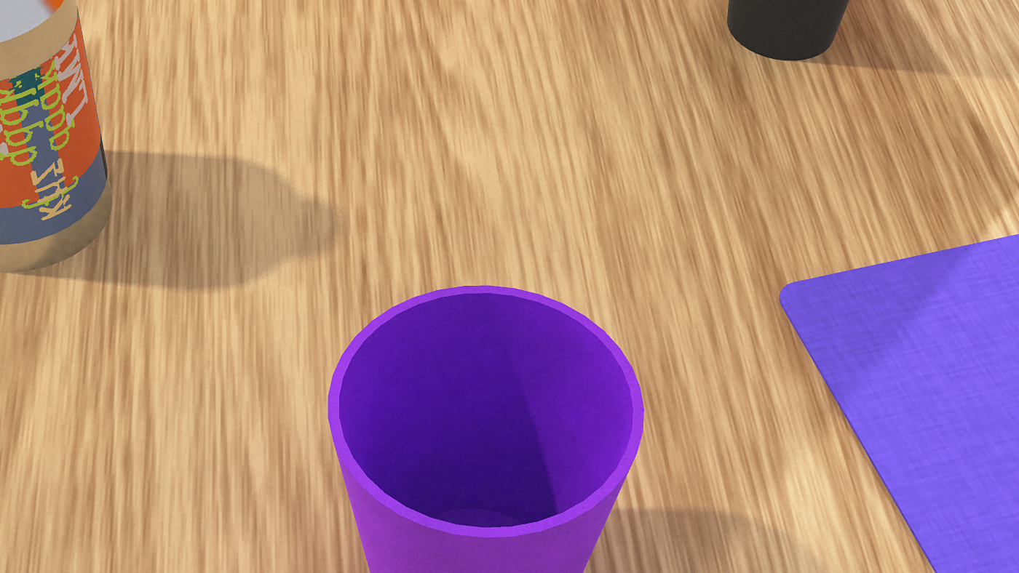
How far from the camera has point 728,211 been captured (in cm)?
61.5

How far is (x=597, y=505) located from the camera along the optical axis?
0.405m

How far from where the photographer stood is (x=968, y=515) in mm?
523

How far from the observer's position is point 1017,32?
70.3 cm

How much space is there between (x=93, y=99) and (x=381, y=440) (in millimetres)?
186

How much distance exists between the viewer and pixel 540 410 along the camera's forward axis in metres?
0.474

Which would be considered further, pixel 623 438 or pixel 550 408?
pixel 550 408

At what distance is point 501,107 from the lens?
0.649 metres

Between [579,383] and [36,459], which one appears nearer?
[579,383]

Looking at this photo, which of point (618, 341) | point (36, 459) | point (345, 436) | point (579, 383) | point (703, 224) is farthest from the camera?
point (703, 224)

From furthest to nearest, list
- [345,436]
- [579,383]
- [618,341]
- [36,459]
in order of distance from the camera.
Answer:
[618,341] > [36,459] > [579,383] > [345,436]

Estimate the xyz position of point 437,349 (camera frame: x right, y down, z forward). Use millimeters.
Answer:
(-21, 19, 460)

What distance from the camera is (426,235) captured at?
1.959ft

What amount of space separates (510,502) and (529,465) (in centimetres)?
2.1

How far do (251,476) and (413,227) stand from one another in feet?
0.422

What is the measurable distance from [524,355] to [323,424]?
0.335 ft

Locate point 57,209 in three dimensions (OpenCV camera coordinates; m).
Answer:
(-0.163, -0.028, 0.560)

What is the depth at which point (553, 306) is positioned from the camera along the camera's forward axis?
44.8 cm

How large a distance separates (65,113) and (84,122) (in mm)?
14

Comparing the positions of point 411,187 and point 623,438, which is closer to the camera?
point 623,438

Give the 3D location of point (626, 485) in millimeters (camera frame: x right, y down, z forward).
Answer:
(40, 67, 525)

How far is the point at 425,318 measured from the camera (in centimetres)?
45.0

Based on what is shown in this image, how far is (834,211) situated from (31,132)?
1.007 feet
